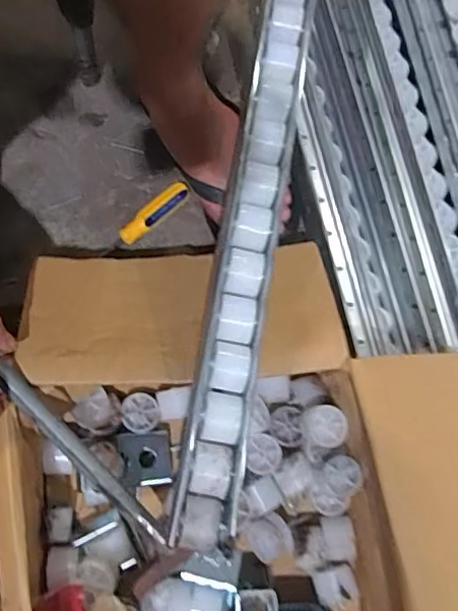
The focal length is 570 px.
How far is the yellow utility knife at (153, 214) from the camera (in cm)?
58.6
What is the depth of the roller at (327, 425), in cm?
48.6
